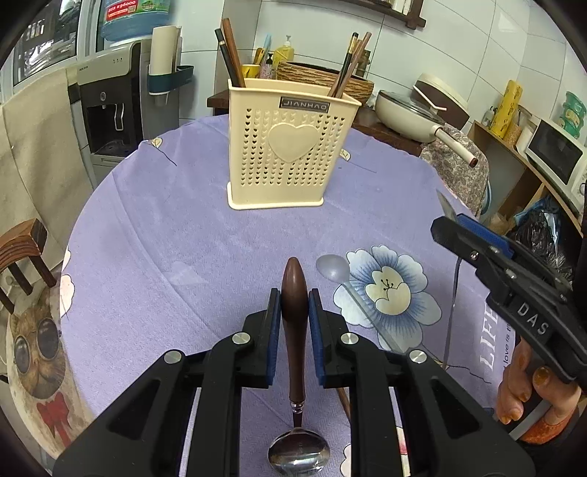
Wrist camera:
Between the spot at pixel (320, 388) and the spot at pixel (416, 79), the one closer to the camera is the spot at pixel (320, 388).
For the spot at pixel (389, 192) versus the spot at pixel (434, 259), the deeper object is the spot at pixel (389, 192).
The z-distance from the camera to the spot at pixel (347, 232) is 11.5 inches.
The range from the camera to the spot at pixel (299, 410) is 5.2 inches.
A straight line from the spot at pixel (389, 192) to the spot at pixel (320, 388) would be 13.5 inches long.
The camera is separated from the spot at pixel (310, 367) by 6.7 inches.
